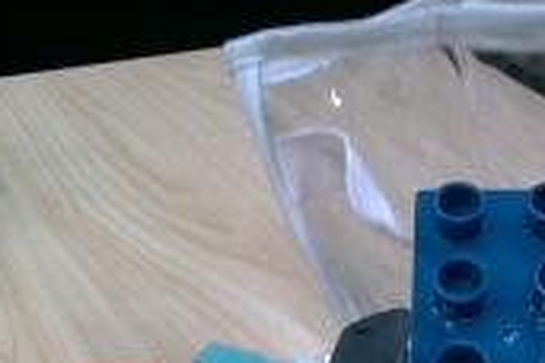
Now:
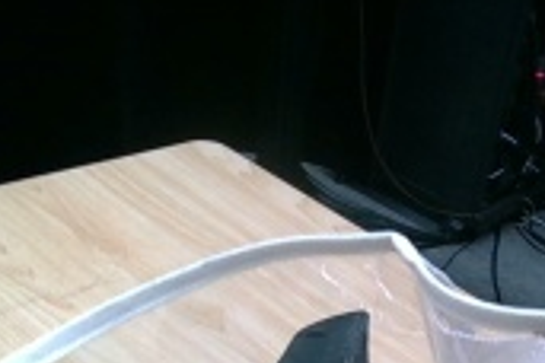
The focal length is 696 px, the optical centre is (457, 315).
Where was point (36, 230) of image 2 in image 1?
hidden
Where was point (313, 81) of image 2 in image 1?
hidden
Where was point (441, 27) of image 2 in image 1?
out of view
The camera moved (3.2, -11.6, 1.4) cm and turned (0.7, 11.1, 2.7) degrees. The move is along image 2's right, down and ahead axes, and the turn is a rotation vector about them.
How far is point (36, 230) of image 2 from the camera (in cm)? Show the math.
Same point in image 1: hidden, so can't triangulate
Depth ≈ 52.0 cm
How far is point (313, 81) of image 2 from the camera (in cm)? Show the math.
Same point in image 1: hidden, so can't triangulate
Depth ≈ 164.2 cm
